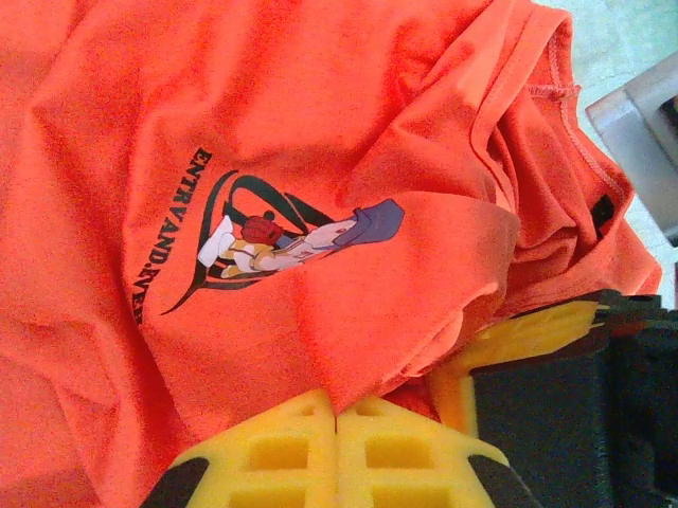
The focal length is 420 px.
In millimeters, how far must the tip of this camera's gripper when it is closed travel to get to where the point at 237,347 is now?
51

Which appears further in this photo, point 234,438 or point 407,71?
point 407,71

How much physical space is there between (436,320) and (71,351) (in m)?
0.12

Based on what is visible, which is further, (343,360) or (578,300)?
(578,300)

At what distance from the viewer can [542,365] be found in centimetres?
10.6

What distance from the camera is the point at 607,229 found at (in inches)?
8.94

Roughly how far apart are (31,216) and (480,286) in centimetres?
13.2

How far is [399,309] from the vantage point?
100 millimetres

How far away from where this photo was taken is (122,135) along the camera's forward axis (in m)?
0.14

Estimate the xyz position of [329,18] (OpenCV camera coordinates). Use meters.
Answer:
(-0.001, -0.095, 0.166)

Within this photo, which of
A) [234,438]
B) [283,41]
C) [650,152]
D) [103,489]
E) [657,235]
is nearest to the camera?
[234,438]

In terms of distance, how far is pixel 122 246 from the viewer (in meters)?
0.14

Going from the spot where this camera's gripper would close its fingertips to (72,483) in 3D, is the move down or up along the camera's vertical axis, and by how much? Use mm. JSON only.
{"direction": "down", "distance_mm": 40}

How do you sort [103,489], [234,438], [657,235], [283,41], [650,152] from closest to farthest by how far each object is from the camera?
1. [234,438]
2. [650,152]
3. [103,489]
4. [283,41]
5. [657,235]

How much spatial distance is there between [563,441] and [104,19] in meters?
0.18

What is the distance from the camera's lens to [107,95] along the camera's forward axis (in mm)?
138

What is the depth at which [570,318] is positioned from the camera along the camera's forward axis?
13.0cm

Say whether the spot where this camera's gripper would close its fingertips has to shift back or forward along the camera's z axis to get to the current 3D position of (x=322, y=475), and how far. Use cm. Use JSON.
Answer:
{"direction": "back", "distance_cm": 3.4}

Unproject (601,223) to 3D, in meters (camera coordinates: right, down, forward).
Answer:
(0.152, -0.018, 0.233)

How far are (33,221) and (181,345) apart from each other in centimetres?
5.9

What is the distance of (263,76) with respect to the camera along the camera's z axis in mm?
158

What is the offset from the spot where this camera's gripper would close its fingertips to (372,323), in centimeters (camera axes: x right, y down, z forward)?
(0.9, -1.9, 0.6)

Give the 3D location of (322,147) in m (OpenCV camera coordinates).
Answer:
(-0.004, -0.043, 0.165)

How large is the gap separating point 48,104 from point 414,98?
5.23 inches

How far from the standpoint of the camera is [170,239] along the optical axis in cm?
14.7

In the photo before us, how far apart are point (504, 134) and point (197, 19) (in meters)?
0.14

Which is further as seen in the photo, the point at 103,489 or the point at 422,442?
the point at 103,489
